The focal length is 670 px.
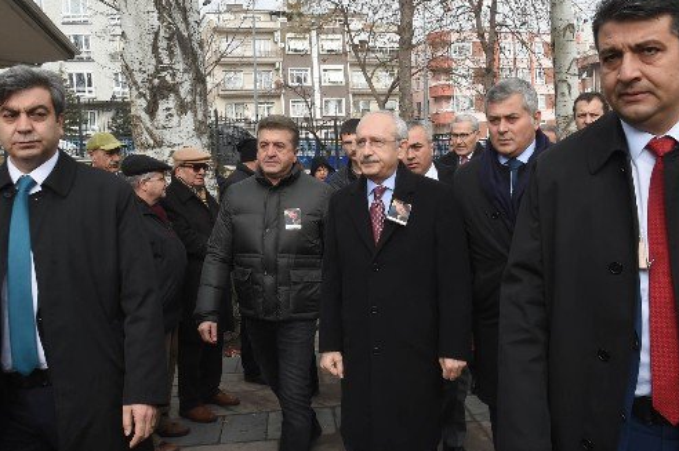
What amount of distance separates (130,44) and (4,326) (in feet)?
13.5

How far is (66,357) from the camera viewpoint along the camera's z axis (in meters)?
2.41

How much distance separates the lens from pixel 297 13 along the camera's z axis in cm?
1992

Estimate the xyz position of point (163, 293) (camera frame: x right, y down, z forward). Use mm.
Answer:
(-1112, 425, 4262)

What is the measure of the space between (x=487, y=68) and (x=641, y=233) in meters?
22.6

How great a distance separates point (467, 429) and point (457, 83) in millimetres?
26648

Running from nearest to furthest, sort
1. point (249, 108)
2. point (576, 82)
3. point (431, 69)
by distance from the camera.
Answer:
point (576, 82)
point (431, 69)
point (249, 108)

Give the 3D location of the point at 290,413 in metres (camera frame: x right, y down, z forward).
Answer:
(-0.28, 1.06, 3.85)

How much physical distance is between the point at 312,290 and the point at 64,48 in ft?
25.9

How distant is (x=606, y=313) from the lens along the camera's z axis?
1.89 meters

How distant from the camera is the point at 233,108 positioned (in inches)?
2494

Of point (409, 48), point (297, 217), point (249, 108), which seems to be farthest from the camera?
point (249, 108)

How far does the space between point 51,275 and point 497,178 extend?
6.84 feet

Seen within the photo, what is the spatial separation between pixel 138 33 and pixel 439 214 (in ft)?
12.9

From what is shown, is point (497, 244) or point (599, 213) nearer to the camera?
point (599, 213)

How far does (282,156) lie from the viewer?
3972 millimetres

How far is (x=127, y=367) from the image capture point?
8.08ft

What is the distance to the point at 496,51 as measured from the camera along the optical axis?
2450cm

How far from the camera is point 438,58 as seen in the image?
25.9 metres

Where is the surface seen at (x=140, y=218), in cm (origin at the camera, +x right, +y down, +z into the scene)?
(-78, -3, 262)

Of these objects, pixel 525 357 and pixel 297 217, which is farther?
pixel 297 217

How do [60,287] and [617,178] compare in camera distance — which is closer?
[617,178]

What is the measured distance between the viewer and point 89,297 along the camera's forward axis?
2454 millimetres
